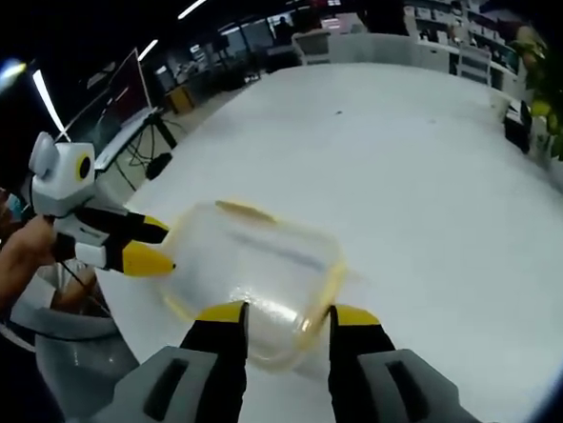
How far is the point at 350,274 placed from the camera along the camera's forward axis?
18.7 centimetres

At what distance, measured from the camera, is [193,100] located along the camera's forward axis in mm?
3841

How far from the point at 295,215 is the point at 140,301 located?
0.279 m

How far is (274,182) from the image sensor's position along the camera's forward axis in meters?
0.306

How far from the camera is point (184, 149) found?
21.15 inches

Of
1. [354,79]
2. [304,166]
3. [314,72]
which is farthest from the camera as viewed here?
[314,72]

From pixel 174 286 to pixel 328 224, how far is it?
0.718 feet

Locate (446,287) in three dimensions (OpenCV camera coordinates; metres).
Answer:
(0.164, 0.074, 0.141)

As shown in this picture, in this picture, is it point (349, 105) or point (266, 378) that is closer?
point (266, 378)

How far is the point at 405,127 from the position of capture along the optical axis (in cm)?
30.6

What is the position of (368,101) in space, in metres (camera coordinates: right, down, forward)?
(0.207, -0.267, 0.403)

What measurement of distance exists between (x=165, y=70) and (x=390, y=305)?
563.3 cm

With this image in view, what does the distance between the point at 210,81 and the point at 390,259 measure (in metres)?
5.067

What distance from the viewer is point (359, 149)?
11.78 inches

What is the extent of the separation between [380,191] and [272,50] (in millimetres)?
4456

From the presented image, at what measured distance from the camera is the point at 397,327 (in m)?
0.139

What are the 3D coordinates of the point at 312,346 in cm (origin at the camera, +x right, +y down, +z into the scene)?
(2.8, 12.3, 15.3)

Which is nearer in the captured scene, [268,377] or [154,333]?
[268,377]

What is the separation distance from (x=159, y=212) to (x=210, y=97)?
186.73 inches

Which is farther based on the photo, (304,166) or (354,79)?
(354,79)

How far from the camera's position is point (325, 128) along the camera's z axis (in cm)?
36.6

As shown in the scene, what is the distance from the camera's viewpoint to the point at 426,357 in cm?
10.9

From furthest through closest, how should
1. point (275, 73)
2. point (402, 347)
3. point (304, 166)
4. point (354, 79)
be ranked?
point (275, 73) > point (354, 79) > point (304, 166) > point (402, 347)
